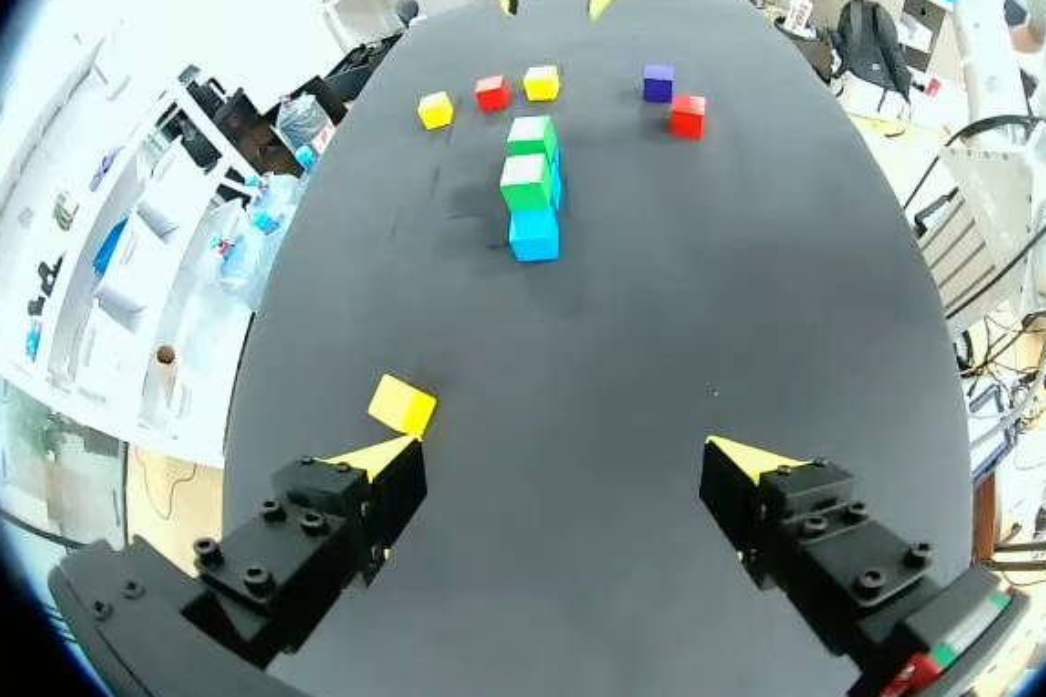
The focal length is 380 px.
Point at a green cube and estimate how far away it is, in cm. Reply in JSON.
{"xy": [526, 183], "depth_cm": 25.0}
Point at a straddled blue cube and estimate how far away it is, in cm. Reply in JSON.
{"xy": [533, 230], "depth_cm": 26.8}
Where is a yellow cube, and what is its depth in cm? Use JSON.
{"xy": [404, 407], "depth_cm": 22.4}
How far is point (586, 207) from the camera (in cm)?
30.8
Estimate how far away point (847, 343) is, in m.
0.218
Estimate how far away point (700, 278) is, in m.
0.262
